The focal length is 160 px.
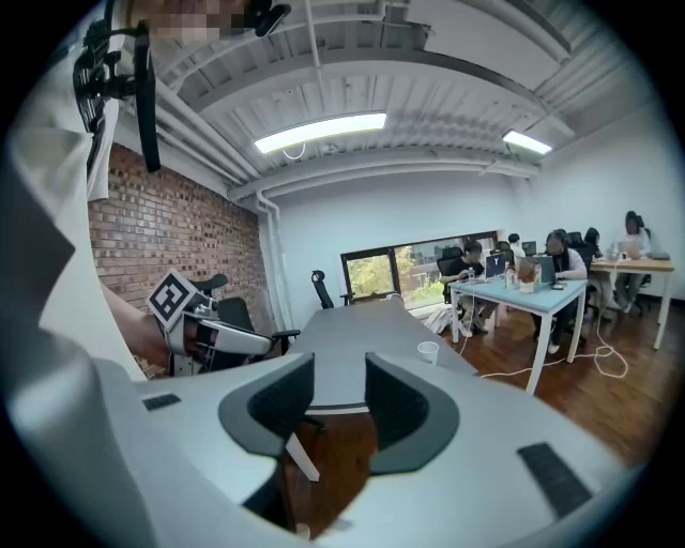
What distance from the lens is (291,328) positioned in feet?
8.407

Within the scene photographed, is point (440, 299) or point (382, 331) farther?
point (440, 299)

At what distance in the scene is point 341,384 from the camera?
540 mm

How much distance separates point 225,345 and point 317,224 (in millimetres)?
2699

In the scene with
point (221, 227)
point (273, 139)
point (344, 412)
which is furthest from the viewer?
point (221, 227)

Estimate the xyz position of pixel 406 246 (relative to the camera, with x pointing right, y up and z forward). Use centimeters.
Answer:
(119.7, 47.3, 286.1)

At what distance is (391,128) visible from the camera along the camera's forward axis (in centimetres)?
187.6

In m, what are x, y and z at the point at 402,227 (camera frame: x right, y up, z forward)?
(1.088, 0.795, 2.713)

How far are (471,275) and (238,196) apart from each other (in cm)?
303.8

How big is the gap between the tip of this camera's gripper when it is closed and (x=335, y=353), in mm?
766

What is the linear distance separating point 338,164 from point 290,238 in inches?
56.73

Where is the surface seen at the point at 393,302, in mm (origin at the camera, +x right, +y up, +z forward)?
(496, -291, 1498)

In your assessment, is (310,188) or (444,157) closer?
(444,157)

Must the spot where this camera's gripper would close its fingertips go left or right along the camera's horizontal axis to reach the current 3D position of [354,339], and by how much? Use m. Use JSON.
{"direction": "right", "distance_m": 0.083}

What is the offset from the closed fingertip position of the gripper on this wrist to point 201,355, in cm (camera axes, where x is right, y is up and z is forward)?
(-20.4, -7.4, 7.6)

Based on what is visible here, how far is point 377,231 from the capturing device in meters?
2.716

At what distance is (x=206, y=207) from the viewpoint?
149.2 centimetres

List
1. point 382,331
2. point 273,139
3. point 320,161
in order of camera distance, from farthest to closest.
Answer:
1. point 320,161
2. point 273,139
3. point 382,331

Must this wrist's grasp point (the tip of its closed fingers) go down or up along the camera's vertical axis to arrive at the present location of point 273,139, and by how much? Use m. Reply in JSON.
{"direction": "up", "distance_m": 1.239}

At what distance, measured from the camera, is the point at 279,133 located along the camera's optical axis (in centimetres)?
108.7

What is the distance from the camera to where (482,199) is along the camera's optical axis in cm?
266.5

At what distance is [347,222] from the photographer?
270.1cm

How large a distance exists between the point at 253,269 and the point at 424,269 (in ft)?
9.980

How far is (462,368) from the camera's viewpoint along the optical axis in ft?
1.477

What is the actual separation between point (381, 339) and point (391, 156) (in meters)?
2.276

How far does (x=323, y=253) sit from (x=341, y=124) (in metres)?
1.901

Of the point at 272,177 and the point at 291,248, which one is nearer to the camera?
the point at 272,177
